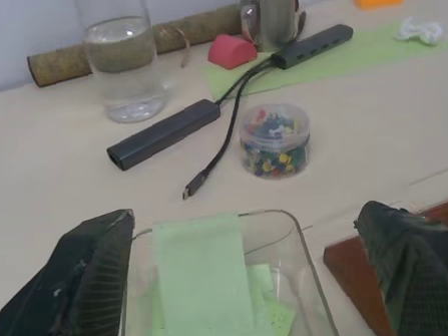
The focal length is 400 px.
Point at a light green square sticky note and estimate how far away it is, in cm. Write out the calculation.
Pixel: (199, 260)
Opposite edges: (194, 220), (210, 333)
Size in pixels = √((210 − 194)² + (333 − 220)²) = 114 px
Actual size ≈ 6.7 cm
Depth = focal length × actual size ÷ size in pixels = 400 × 6.7 ÷ 114 = 23.5 cm
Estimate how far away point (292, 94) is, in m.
0.430
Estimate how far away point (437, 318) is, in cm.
6.8
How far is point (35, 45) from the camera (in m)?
0.520
